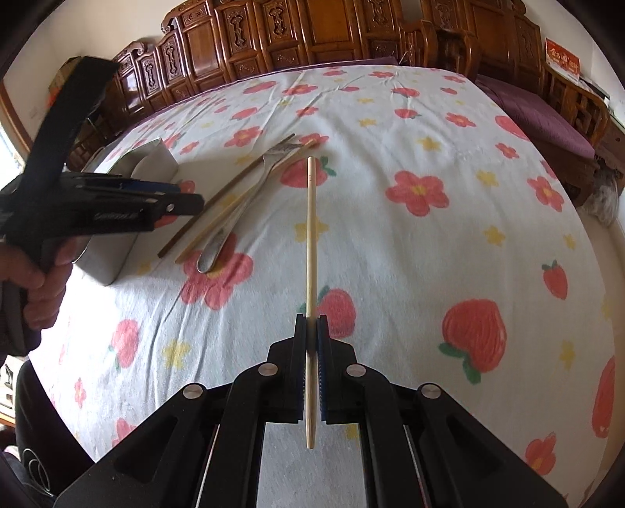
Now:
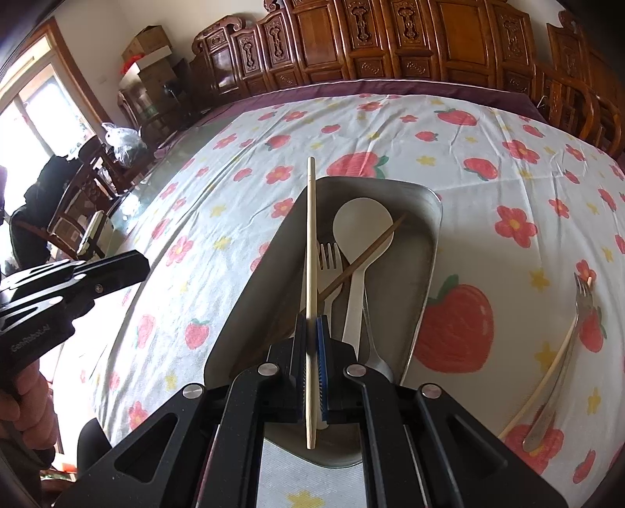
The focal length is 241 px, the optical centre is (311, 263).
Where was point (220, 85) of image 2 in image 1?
[129, 107]
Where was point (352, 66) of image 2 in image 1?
[232, 70]
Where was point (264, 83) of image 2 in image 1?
[163, 99]
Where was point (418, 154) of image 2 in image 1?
[205, 123]
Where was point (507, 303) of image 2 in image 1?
[207, 180]
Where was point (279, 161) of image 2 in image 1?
hidden
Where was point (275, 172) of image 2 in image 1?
hidden
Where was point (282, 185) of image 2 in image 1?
hidden
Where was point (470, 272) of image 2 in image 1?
[191, 174]
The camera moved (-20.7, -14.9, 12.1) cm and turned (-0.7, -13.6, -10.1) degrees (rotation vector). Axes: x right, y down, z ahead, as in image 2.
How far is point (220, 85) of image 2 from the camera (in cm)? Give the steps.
Match in image 1: (129, 107)
Lens distortion: too large to triangulate
Depth by eye ≈ 124.6 cm
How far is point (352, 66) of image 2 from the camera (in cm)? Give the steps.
Match in image 1: (232, 70)
Lens distortion: too large to triangulate
Depth by eye ≈ 85.9 cm
